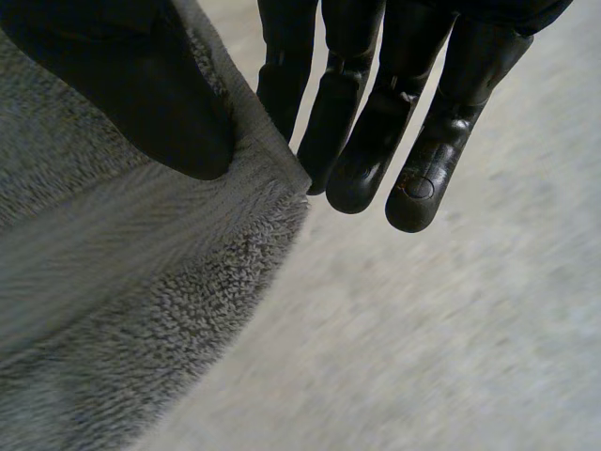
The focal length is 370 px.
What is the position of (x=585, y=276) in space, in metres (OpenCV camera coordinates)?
(0.569, 0.107, 0.722)

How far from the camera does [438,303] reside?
2.122 feet

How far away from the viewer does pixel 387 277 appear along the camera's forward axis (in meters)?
0.628

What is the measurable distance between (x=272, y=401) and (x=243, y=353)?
0.286 feet

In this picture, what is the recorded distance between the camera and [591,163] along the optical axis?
0.754 m

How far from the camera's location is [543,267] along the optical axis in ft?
2.308

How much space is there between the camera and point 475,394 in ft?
2.118

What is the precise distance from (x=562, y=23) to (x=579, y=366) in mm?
696

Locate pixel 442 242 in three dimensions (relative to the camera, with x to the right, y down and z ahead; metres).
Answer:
(0.260, 0.037, 0.660)

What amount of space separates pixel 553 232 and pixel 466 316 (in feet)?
0.838

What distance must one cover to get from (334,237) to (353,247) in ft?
0.121

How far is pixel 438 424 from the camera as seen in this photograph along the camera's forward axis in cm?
62.4

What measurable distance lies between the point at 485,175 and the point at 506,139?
89 mm

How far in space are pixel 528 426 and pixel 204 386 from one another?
22.81 inches

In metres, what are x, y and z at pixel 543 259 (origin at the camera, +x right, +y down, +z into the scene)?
(0.473, 0.072, 0.705)

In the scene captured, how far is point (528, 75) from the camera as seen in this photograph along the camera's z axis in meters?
0.738

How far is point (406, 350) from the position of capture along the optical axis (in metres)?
0.624

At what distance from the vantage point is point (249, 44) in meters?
0.604
